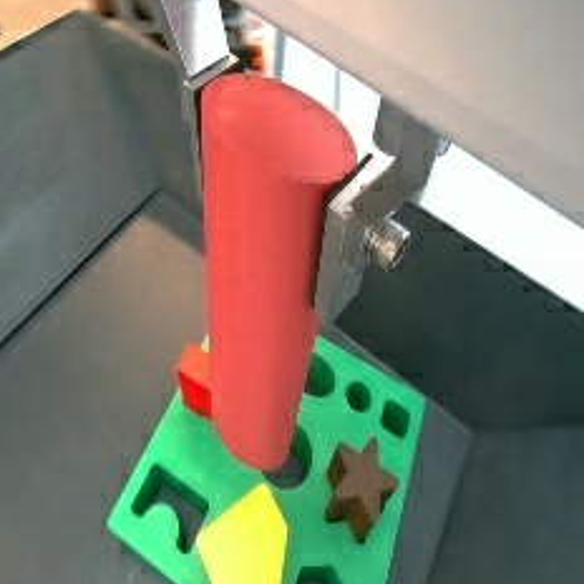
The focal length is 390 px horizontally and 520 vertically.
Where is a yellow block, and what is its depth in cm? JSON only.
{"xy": [242, 552], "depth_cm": 28.9}
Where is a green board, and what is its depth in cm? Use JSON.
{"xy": [348, 401], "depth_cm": 43.3}
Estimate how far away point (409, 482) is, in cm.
41.7
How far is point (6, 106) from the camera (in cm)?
48.3
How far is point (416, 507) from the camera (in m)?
0.405
